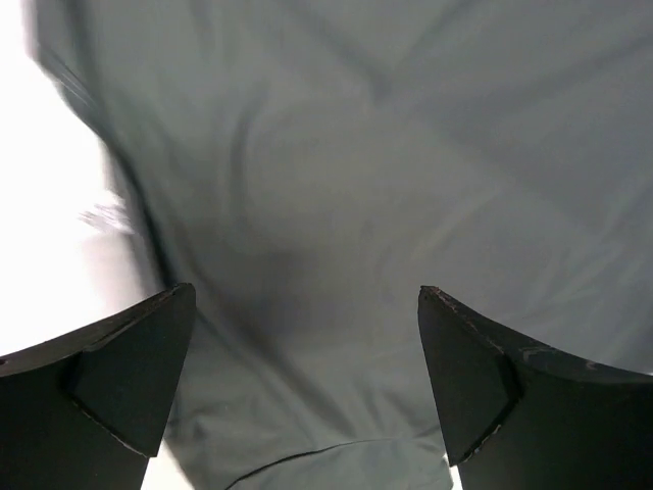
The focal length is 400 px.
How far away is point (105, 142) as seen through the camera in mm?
192

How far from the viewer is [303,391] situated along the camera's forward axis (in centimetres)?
27.3

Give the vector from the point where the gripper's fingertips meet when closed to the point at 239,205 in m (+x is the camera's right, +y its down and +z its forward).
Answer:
(-0.038, -0.041, 0.071)

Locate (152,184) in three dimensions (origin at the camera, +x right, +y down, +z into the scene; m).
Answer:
(-0.085, -0.033, 0.205)

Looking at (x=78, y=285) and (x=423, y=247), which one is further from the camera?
(x=423, y=247)

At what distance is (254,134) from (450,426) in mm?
164

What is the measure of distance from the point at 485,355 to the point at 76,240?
0.200 m

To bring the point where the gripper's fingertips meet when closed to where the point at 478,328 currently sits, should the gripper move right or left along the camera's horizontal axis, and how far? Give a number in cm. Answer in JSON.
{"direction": "right", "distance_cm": 4.5}

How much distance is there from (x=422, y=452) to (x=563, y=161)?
0.247 metres

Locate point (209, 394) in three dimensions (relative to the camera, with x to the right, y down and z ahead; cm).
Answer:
(-6.9, 9.3, 25.4)

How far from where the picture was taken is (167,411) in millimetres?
126

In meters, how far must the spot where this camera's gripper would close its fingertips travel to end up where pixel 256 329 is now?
0.109

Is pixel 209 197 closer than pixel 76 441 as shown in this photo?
No

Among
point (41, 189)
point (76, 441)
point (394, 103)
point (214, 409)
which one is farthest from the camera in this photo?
point (214, 409)

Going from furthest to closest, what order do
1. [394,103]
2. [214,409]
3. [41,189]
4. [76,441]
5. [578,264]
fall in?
[578,264]
[214,409]
[394,103]
[41,189]
[76,441]

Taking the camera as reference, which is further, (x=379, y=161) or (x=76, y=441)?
(x=379, y=161)

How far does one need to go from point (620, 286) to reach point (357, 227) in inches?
9.71

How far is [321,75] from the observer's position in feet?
0.690

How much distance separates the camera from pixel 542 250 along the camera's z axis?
292 mm

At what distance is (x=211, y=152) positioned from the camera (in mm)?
208

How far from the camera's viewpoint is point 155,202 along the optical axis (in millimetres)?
208

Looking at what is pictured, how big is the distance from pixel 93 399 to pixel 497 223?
0.258 metres

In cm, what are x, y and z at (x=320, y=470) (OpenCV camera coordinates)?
(0.2, 16.7, 30.0)

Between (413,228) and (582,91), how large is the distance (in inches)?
5.59

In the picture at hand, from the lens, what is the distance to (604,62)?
255 millimetres

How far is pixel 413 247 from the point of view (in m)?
0.260

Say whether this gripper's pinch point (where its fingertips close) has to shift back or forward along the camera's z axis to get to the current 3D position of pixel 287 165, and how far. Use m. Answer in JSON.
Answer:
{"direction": "forward", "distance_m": 0.071}
